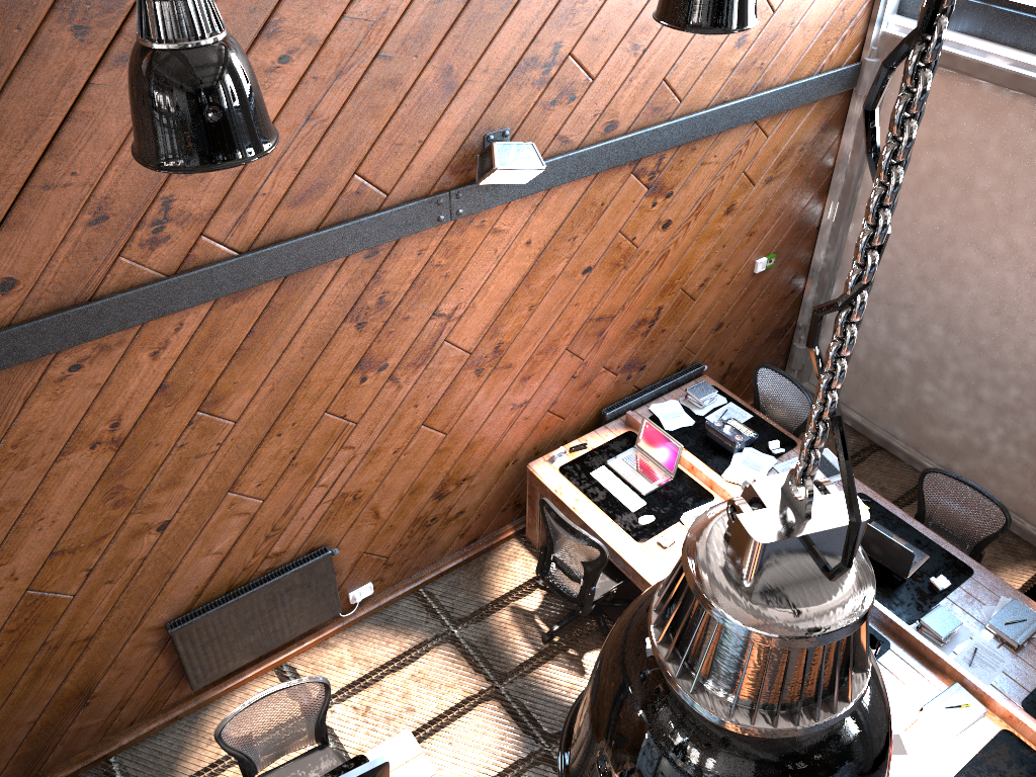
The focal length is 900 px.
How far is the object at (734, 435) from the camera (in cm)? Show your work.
Edges: (707, 419), (746, 446)
Physical span ~ 33.9 cm
Apparent span = sqrt((746 - 707)**2 + (446 - 419)**2) = 47 px
Depth = focal length * physical span / apparent span = 900 * 33.9 / 47 = 649.1 cm
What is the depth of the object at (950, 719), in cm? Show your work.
Edges: (909, 744), (973, 696)
Physical span ~ 41.3 cm
Apparent span = sqrt((973 - 909)**2 + (744 - 696)**2) = 80 px
Depth = focal length * physical span / apparent span = 900 * 41.3 / 80 = 464.6 cm
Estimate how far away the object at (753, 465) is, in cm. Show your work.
Edges: (730, 462), (776, 462)
Physical span ~ 31.6 cm
Apparent span = 776 - 730 = 46 px
Depth = focal length * physical span / apparent span = 900 * 31.6 / 46 = 618.3 cm
